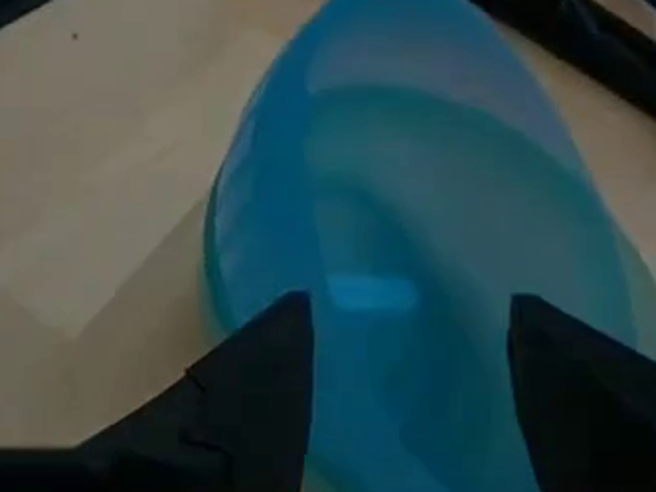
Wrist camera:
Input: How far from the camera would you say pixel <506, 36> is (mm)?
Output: About 448 millimetres.
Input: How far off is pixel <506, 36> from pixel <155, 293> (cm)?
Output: Roughly 33.0 centimetres in a straight line.
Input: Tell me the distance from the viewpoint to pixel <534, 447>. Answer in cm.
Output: I'd say 9.1 centimetres.
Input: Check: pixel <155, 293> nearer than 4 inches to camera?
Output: no
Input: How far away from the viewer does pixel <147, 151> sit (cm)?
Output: Approximately 27.4 centimetres.
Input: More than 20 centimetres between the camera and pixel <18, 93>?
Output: yes
